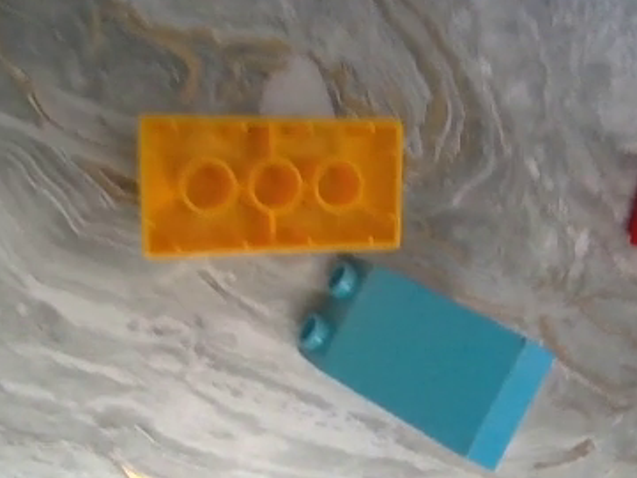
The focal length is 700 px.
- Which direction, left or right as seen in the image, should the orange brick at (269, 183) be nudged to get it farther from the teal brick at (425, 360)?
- Left.
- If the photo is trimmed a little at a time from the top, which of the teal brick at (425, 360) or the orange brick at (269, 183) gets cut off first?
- The orange brick.
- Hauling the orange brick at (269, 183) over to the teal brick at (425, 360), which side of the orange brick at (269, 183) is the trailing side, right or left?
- Left.
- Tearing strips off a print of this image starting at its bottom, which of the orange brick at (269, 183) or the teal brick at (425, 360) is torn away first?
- The teal brick.
